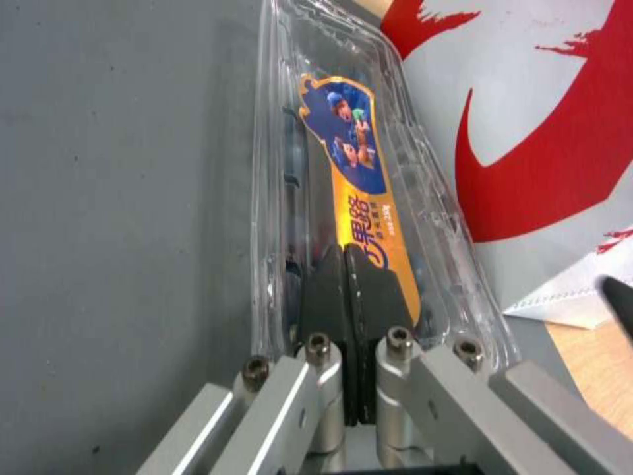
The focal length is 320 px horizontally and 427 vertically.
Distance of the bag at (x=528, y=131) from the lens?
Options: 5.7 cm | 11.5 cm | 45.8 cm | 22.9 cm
22.9 cm
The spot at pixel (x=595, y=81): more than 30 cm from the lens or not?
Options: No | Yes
No
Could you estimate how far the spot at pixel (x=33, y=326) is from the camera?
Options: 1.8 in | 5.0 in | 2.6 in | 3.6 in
3.6 in
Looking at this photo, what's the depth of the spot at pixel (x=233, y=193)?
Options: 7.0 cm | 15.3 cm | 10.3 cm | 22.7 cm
15.3 cm
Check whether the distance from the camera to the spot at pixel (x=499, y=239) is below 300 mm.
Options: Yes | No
Yes
